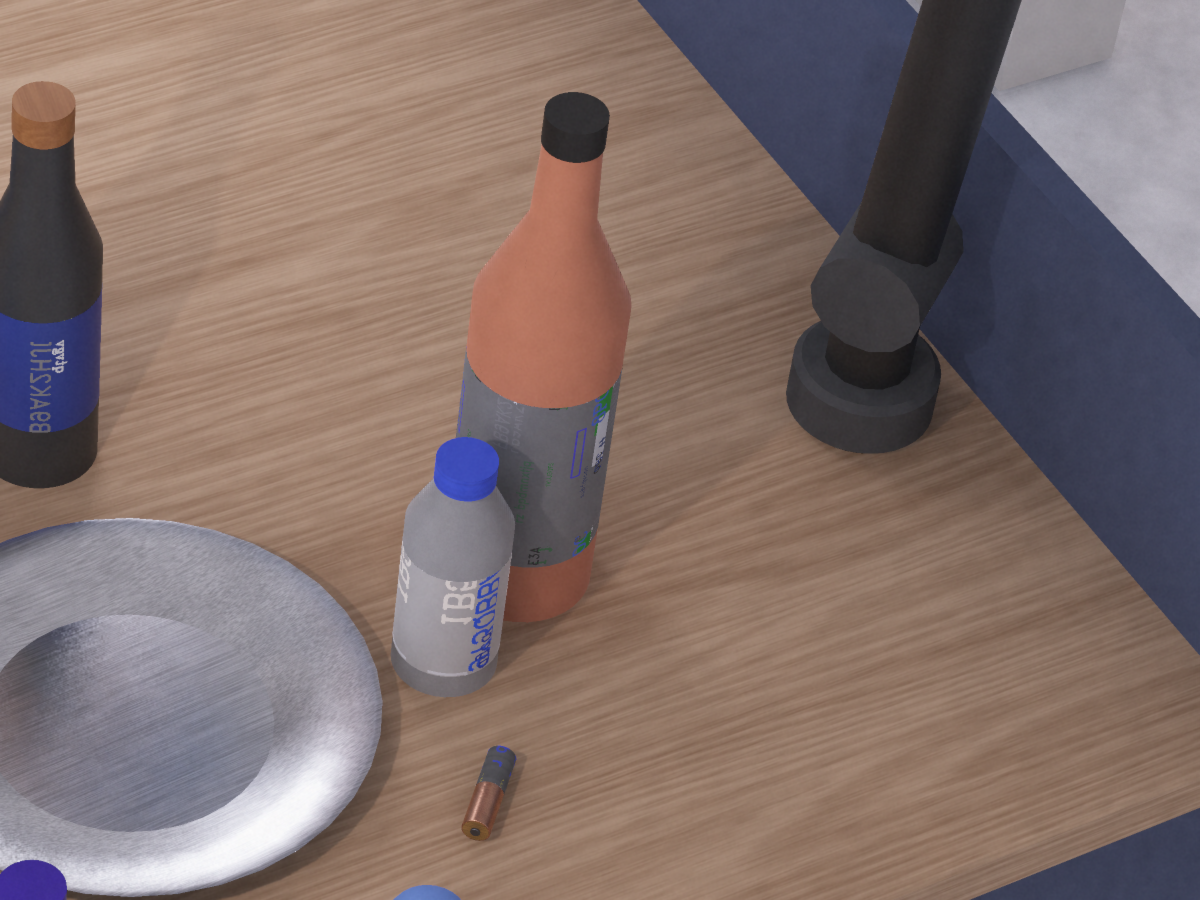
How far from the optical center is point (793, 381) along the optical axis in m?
2.139

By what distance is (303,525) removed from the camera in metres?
2.057

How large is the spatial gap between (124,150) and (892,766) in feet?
1.913

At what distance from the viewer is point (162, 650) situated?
1981 millimetres

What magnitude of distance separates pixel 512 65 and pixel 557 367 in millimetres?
473

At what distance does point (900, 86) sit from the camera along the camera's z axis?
78.69 inches

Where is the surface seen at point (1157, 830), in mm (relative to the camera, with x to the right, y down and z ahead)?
(296, 202, 2145)

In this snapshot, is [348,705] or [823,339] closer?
[348,705]

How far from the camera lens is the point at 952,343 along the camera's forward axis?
218.6cm

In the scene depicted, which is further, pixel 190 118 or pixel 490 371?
pixel 190 118

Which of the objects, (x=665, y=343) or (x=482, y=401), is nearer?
(x=482, y=401)

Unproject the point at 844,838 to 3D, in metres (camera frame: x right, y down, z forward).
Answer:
(0.118, 0.187, 1.947)

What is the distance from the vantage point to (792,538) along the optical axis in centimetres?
208.8

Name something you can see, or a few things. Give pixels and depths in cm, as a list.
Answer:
- plate (172,706): 195.5 cm

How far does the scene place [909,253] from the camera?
2055mm

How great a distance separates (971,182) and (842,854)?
1.276ft

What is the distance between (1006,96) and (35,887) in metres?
1.942

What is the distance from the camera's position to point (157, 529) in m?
2.018
